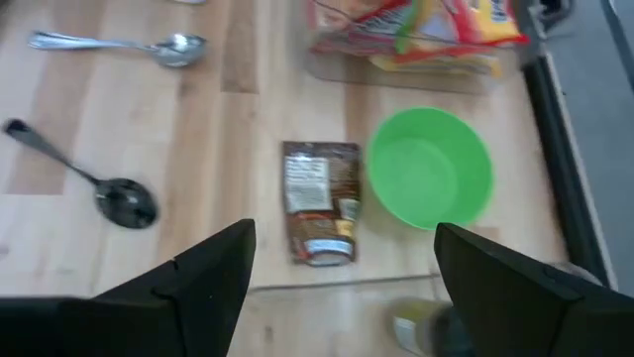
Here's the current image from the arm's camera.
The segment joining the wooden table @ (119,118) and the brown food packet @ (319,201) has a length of 22 centimeters.
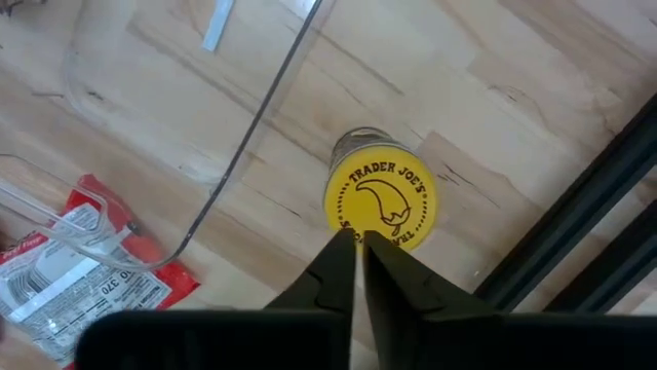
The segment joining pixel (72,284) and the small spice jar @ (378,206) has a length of 23 centimeters.
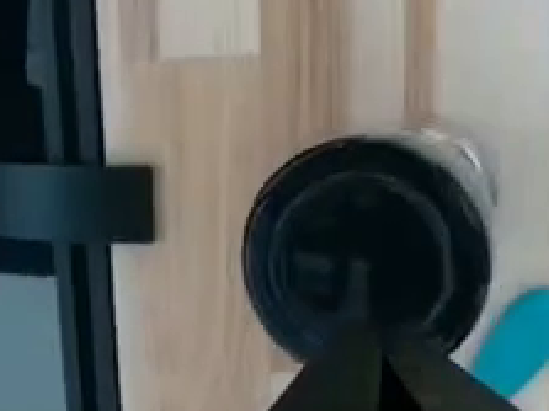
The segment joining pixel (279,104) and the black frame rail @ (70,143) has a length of 7 centimeters.
